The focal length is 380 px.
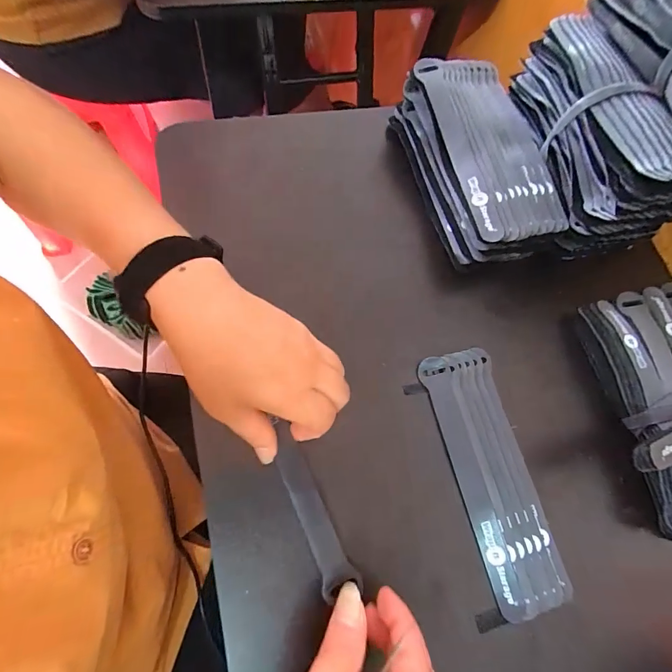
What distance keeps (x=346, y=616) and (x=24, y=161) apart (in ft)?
1.150

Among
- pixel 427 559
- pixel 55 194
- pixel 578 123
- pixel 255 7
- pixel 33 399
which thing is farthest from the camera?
pixel 255 7

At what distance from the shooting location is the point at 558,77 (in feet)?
1.173

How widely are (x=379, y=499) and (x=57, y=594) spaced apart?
0.211 m

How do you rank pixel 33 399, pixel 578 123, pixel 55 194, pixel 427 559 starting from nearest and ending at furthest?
pixel 33 399 → pixel 55 194 → pixel 427 559 → pixel 578 123

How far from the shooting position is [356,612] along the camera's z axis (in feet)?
0.736

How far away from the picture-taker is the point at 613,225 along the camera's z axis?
0.330 m

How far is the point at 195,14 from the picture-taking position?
1.527 ft

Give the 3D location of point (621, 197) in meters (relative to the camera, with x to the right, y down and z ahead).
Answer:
(0.230, -0.111, 0.309)

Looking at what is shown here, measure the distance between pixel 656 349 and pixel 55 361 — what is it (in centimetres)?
46.9

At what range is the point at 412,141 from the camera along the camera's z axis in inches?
16.12

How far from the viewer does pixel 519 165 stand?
351mm

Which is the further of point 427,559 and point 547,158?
point 547,158

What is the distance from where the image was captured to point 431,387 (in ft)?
1.094

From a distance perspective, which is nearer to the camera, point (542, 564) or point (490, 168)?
point (542, 564)

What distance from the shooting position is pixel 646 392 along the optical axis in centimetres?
32.2

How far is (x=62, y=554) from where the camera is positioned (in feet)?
0.693

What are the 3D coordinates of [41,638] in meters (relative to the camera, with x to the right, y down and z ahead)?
(-0.144, 0.147, 0.188)

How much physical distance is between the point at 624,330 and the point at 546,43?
279mm

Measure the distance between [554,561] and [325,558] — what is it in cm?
18.0

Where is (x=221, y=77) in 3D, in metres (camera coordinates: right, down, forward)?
(-0.182, -0.411, 0.612)

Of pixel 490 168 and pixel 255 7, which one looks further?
pixel 255 7

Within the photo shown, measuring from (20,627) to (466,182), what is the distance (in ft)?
1.386
